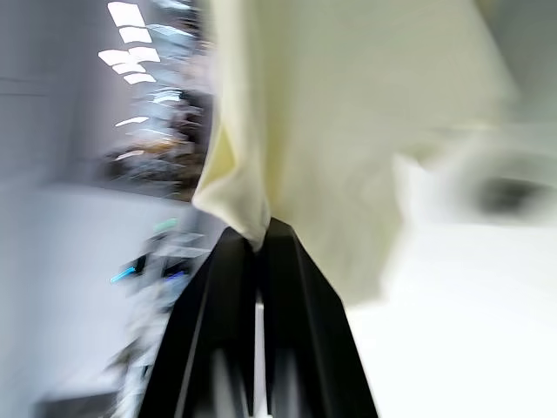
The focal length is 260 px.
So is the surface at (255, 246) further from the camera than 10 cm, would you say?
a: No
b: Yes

a

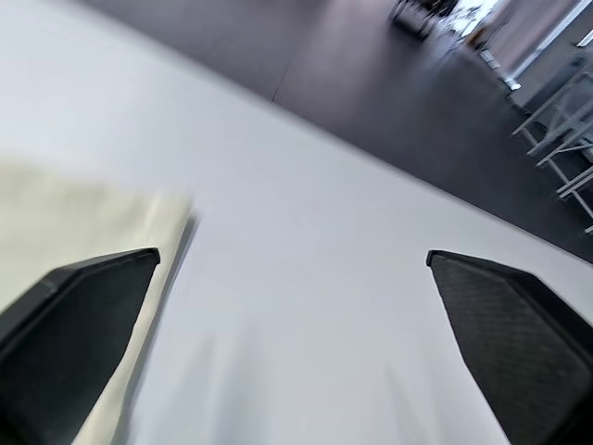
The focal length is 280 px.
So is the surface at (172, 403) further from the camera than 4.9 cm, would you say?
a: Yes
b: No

a

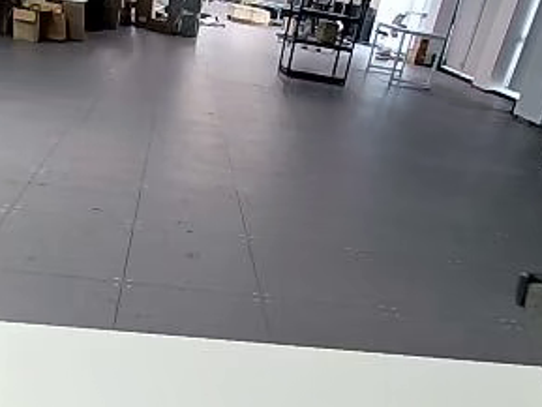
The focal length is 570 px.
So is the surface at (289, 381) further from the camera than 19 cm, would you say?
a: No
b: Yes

b

